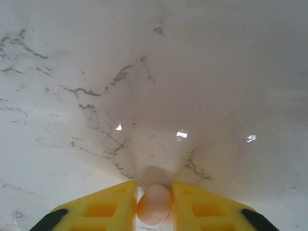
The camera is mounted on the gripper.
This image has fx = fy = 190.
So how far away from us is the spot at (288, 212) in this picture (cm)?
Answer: 8.4 cm
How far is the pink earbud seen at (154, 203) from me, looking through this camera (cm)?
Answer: 8.5 cm
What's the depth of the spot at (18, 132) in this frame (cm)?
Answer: 9.6 cm
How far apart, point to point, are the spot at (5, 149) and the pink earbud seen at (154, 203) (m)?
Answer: 0.088 m
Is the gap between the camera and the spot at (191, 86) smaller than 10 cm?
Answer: Yes
